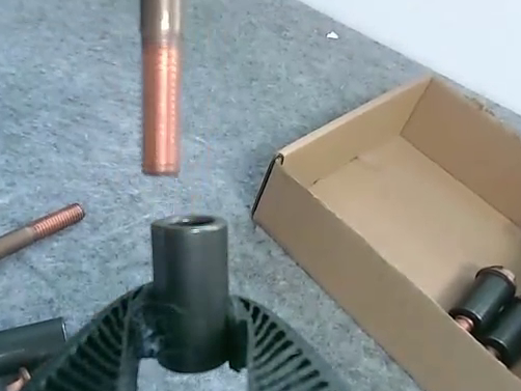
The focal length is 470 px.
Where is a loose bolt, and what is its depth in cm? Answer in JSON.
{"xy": [1, 245], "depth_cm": 21.5}
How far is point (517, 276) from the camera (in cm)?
27.7
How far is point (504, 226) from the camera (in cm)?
30.2
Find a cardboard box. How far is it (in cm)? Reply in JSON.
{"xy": [343, 232], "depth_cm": 21.5}
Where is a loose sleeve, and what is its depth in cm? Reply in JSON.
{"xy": [22, 348], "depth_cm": 18.5}
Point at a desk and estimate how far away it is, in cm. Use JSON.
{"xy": [1, 117], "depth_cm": 27.8}
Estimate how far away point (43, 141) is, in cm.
27.3
